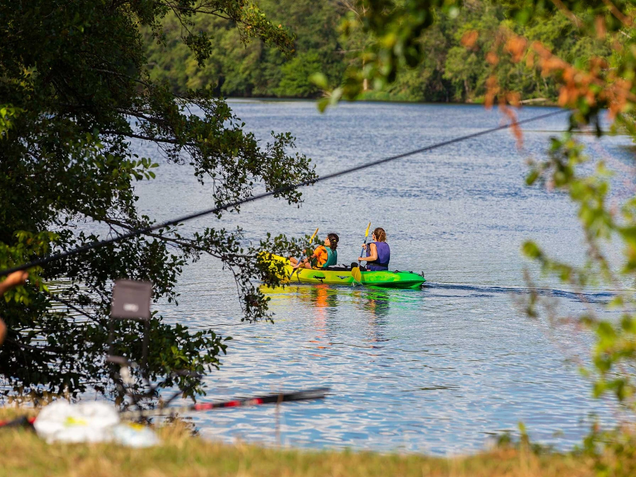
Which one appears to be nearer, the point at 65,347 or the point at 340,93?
the point at 340,93

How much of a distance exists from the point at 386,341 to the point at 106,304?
40.8 ft

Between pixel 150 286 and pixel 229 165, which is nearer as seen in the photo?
pixel 150 286

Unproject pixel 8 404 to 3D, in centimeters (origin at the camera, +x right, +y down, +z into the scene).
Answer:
(-291, 156, 1898)

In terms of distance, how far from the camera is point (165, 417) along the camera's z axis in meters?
21.9

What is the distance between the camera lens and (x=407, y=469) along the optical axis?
35.6ft

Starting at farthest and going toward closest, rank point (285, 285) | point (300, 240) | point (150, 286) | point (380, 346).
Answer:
point (285, 285) → point (380, 346) → point (300, 240) → point (150, 286)

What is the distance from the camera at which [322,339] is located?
114 ft

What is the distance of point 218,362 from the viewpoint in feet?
67.9

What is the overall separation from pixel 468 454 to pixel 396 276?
3202cm

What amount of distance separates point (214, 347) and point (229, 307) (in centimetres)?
1976

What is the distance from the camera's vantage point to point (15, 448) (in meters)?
11.6

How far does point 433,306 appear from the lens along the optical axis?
41556mm

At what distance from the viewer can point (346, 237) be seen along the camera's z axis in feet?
203

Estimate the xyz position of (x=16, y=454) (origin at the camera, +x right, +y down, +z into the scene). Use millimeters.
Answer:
(-1693, 1210, 11327)

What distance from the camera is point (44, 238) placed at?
18.2 m

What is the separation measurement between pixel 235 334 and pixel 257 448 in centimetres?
2273

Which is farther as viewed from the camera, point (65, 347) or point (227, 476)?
point (65, 347)

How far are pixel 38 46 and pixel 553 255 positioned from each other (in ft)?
121

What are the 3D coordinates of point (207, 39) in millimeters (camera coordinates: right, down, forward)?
(-1552, -2806, 28463)

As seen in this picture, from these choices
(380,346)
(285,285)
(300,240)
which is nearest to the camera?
(300,240)

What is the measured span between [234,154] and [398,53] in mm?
13867

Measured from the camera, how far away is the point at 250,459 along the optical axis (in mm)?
11309
